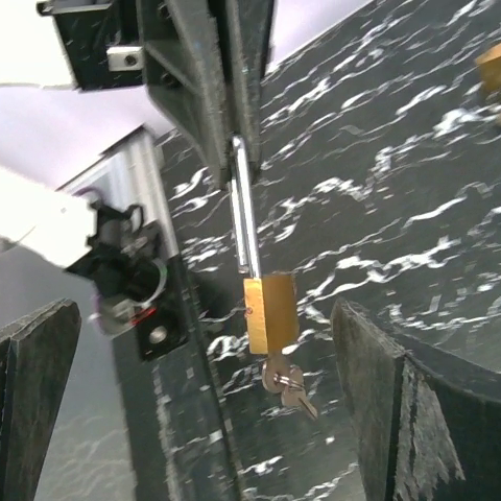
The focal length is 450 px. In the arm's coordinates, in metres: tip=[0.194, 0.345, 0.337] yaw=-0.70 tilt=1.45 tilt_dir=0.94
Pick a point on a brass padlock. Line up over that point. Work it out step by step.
Brass padlock: pixel (270, 297)
Going straight down, the gripper lands at: (397, 444)
Error right in the picture: about 0.019 m (measured parallel to the ground, though from here the point appears left of the landing spot)
Error up in the picture: about 0.003 m
Picture right, in the arm's axes = (cos(yaw), sin(yaw)) = (cos(-0.70), sin(-0.70)) = (0.765, -0.644)
Picture up, in the arm's axes = (-sin(yaw), cos(yaw)) = (0.644, 0.765)
Move = error right * picture right + error up * picture up = 0.019 * (0.765, -0.644) + 0.003 * (0.644, 0.765) = (0.016, -0.010) m
New position = tip + move = (0.194, 0.345) + (0.016, -0.010) = (0.210, 0.335) m
Distance to move = sqrt(0.016^2 + (-0.010)^2) = 0.019 m
Already lined up (within 0.02 m)? 0.019 < 0.02, so yes
